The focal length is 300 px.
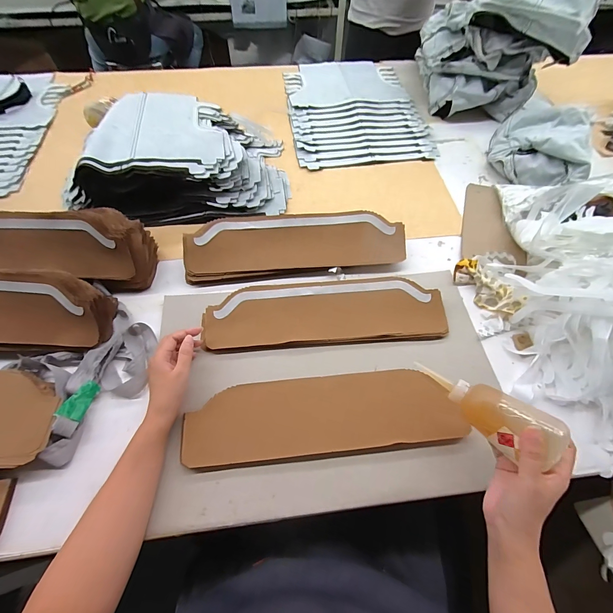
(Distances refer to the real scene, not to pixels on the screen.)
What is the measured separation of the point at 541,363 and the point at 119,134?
3.016 feet

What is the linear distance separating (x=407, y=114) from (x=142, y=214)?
74.9 centimetres

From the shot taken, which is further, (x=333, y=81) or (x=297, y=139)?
(x=333, y=81)

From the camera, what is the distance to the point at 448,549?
1.736 feet

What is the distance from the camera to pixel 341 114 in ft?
2.754

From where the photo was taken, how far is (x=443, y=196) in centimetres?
68.4

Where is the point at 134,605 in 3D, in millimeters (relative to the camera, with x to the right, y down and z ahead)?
(-256, 445, 439)

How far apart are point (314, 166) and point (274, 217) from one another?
244 mm

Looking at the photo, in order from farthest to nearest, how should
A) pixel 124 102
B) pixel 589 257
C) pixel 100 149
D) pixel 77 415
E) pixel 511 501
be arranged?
pixel 124 102 > pixel 100 149 > pixel 589 257 > pixel 77 415 > pixel 511 501

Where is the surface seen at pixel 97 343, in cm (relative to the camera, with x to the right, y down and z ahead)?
(-33.1, 5.9, 46.8)

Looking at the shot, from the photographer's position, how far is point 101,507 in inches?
13.79

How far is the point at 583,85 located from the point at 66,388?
1849 millimetres

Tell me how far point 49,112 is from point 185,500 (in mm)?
1077

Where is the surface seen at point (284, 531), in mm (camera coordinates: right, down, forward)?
(-32, 327, 429)

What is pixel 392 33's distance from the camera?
1.066 meters

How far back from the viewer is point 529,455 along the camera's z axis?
1.033 feet

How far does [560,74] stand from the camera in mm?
1198

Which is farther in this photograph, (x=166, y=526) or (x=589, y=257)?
(x=589, y=257)

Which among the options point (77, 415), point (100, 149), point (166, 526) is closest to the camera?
point (166, 526)

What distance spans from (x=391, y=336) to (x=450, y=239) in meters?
0.278

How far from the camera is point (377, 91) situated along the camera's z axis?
2.920 feet

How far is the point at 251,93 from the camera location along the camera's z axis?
0.929 metres

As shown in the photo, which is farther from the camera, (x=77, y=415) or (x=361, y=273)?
(x=361, y=273)
